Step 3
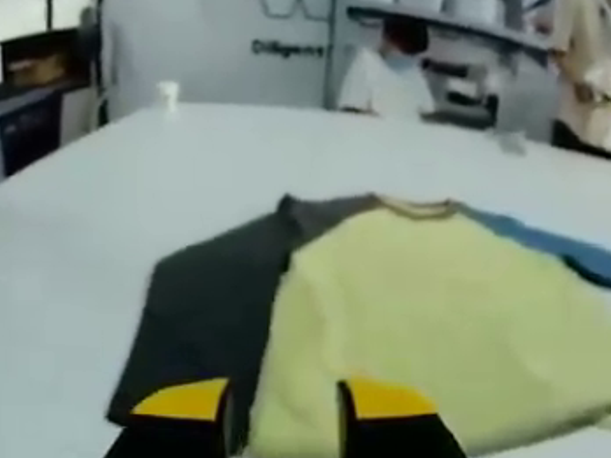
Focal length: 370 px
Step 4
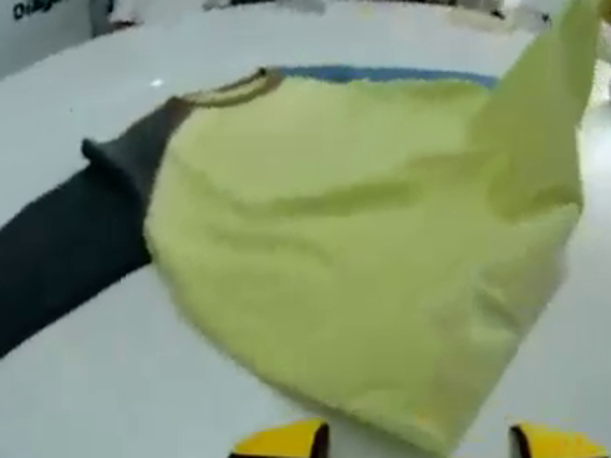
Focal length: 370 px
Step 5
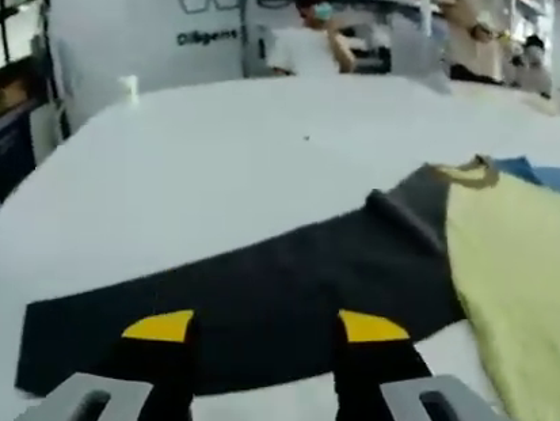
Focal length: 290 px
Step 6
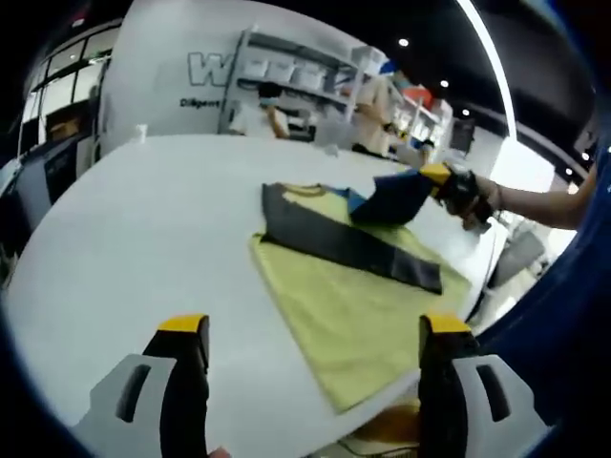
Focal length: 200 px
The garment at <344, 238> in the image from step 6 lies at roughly 34.6 centimeters from the camera.
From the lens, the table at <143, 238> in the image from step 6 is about 21.9 centimeters away.
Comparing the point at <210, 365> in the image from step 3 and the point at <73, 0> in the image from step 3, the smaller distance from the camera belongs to the point at <210, 365> in the image from step 3.
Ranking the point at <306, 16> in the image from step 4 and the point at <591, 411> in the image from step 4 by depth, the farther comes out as the point at <306, 16> in the image from step 4.
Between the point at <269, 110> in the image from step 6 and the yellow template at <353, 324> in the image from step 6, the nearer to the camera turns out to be the yellow template at <353, 324> in the image from step 6.
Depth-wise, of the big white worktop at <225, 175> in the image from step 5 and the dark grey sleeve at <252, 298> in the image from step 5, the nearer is the dark grey sleeve.
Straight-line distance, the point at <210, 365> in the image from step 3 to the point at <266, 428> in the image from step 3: 6.5 centimeters.
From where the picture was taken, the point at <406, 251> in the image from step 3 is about 39.9 centimeters away.
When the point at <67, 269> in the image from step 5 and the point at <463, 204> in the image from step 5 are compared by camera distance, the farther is the point at <463, 204> in the image from step 5.
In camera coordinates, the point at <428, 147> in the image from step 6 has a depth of 220.3 centimeters.
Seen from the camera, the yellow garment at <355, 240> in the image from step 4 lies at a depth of 20.9 centimeters.
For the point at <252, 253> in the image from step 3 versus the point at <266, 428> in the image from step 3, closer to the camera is the point at <266, 428> in the image from step 3.
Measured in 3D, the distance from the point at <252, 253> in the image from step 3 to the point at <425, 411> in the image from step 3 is 30.0 centimeters.
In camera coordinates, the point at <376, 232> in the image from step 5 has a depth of 24.7 centimeters.
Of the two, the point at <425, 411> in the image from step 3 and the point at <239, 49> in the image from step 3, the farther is the point at <239, 49> in the image from step 3.
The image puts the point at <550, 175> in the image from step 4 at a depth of 21.3 centimeters.
